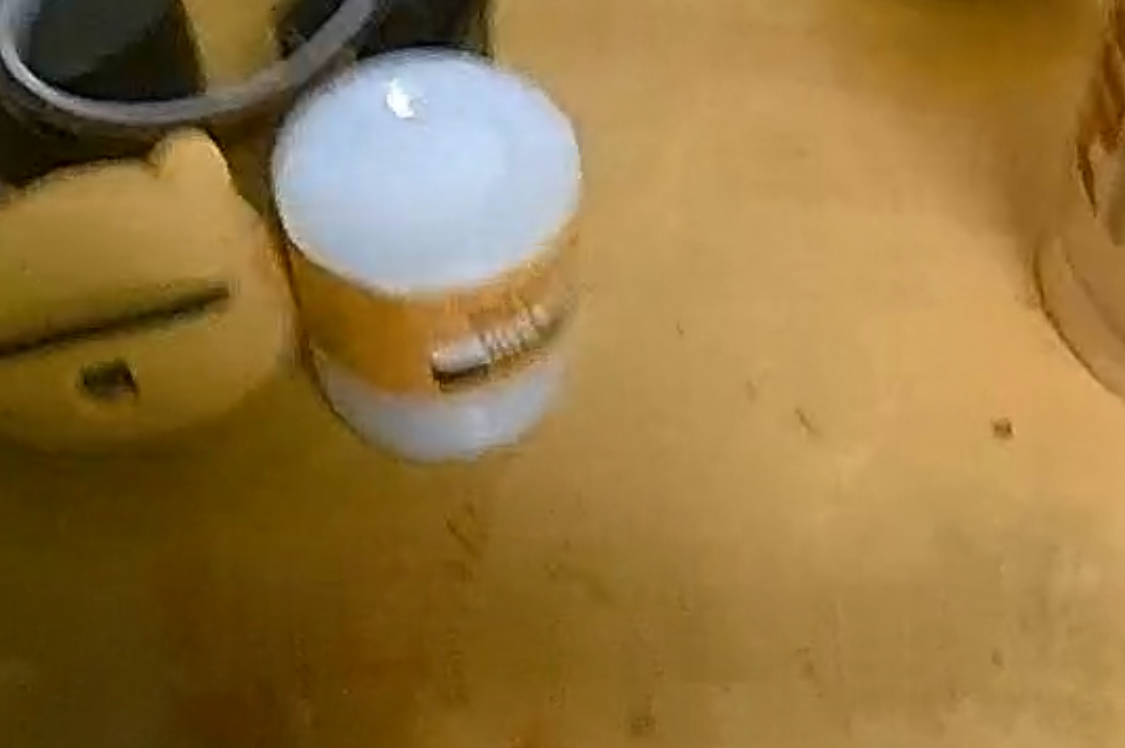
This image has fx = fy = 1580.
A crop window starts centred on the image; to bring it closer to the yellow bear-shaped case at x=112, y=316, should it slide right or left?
left
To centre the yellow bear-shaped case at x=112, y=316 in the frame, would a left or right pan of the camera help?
left
